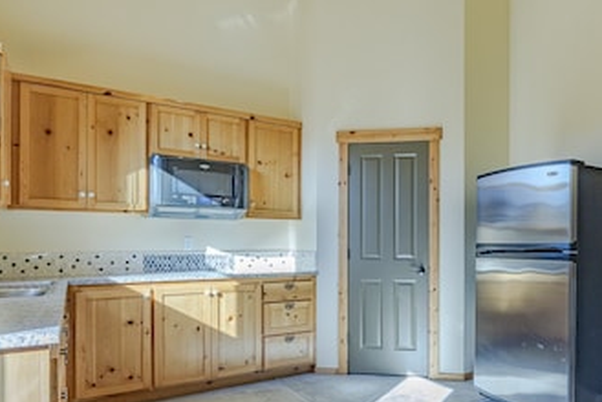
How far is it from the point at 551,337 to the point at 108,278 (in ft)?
9.81

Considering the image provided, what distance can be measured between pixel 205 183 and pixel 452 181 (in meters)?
2.00

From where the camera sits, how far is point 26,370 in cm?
142

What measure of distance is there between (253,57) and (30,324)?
3.75 meters

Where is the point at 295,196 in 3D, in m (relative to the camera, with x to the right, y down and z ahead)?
(-0.01, -0.02, 4.61)

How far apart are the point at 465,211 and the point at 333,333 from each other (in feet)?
5.14

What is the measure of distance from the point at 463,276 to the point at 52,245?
320 cm

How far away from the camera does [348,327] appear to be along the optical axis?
164 inches

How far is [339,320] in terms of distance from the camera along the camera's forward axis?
419 centimetres

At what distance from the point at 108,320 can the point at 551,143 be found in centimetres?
361

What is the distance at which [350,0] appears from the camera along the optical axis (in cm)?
450

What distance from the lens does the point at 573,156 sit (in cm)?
358

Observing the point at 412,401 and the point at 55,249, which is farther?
the point at 55,249

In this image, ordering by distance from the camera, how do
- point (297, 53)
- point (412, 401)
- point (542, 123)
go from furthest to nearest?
point (297, 53), point (542, 123), point (412, 401)

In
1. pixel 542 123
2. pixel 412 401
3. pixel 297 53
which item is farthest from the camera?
pixel 297 53

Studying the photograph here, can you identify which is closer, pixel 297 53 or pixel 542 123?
pixel 542 123

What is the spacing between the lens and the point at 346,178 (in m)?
4.30

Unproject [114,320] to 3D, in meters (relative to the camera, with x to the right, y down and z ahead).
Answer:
(-1.25, 0.85, 3.57)

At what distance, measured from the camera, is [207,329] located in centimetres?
382

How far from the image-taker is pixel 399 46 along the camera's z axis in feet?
14.1

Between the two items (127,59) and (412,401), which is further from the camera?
(127,59)

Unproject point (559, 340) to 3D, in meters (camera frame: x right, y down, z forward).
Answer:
(1.60, 0.86, 2.70)

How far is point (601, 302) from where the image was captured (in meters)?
2.77
